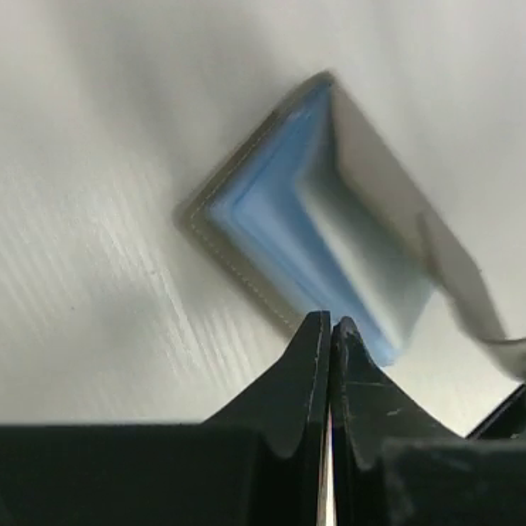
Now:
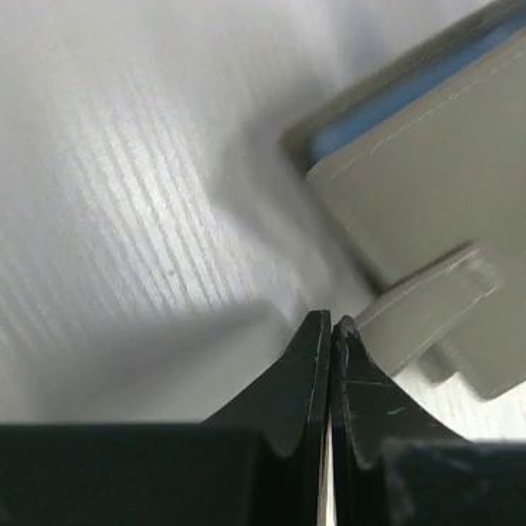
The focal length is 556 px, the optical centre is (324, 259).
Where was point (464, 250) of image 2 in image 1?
moved
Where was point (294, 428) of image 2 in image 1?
on the gripper
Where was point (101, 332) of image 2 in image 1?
[100, 310]
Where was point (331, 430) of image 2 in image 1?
on the gripper
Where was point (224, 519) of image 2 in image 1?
on the gripper
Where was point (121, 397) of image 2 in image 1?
[113, 361]
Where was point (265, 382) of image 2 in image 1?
on the gripper
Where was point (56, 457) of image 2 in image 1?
on the gripper
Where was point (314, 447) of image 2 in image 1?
on the gripper
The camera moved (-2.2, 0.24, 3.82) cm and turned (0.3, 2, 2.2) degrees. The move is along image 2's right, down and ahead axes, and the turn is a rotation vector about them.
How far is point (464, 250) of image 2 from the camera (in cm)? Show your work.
Match in image 1: it moved, so can't triangulate
Depth ~ 14.8 cm
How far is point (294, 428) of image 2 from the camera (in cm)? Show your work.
Match in image 1: it moves with the camera, so can't triangulate
Depth ~ 7.5 cm
